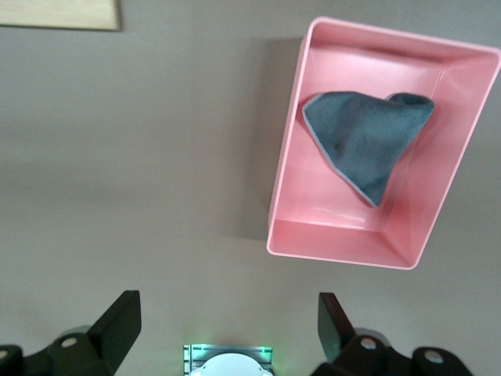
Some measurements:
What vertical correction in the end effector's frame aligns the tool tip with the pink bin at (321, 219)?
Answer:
It's 41 millimetres down in the gripper's frame.
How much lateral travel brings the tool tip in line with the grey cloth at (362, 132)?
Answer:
Around 190 millimetres right.
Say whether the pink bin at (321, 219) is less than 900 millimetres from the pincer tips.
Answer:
yes
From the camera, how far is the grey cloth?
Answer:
Maybe 482 millimetres.
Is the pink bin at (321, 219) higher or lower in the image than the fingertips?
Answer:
In the image, the pink bin at (321, 219) appears higher than the fingertips.
